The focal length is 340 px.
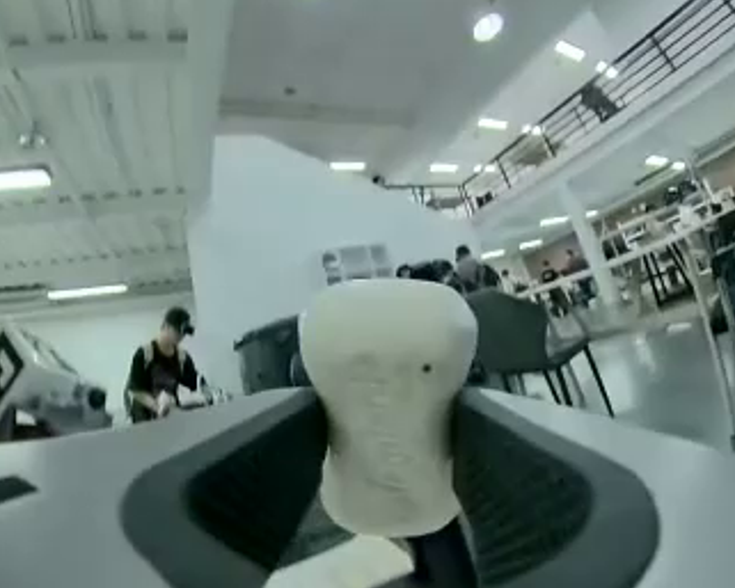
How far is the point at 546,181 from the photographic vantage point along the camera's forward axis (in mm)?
5435

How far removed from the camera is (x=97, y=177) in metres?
2.56

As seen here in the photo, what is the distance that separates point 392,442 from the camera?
0.10 metres

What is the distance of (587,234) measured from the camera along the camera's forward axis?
4.97 metres

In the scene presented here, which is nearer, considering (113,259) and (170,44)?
(170,44)

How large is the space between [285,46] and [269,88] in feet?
3.25

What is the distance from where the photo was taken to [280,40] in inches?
184.32

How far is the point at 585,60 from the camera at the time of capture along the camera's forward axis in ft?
19.02

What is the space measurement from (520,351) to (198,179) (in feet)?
8.99

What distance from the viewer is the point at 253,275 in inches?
131.28

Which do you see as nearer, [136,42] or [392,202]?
[136,42]

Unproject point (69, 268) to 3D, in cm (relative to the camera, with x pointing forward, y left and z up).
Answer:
(409.4, 419.7, 17.6)

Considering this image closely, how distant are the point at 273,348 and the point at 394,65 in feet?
19.86

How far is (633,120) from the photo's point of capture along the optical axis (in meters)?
4.01

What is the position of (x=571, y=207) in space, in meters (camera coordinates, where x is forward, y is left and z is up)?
(5.103, -3.427, 1.363)

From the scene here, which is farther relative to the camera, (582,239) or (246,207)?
(582,239)

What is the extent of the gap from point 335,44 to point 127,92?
4.55 metres
